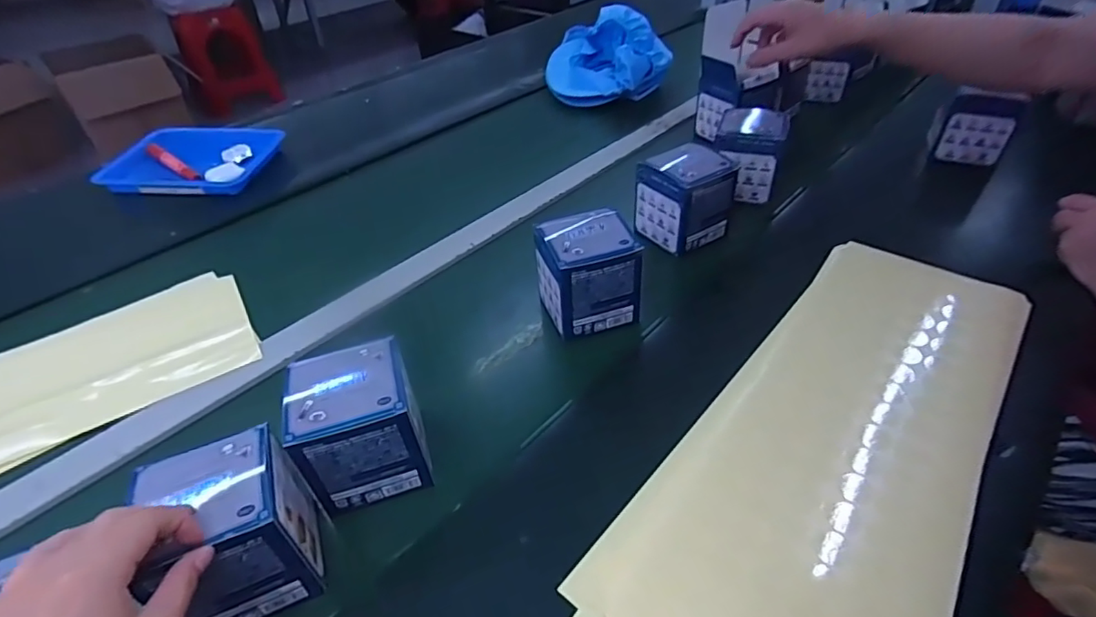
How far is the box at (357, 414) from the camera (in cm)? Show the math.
Endpoints: (330, 352), (372, 503)
Physical size ≈ 11.8 cm
Apparent size = √((372 - 330)² + (503 - 352)²) = 157 px
Focal length ≈ 550 px
Depth = focal length × physical size / apparent size = 550 × 11.8 / 157 = 41.3 cm
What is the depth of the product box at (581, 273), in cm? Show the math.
Endpoints: (588, 211), (588, 334)
Physical size ≈ 12.2 cm
Apparent size = 334 - 211 = 123 px
Depth = focal length × physical size / apparent size = 550 × 12.2 / 123 = 54.6 cm
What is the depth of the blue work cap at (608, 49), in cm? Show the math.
Endpoints: (548, 59), (673, 59)
Physical size ≈ 23.0 cm
Apparent size = 673 - 548 = 125 px
Depth = focal length × physical size / apparent size = 550 × 23.0 / 125 = 101.2 cm
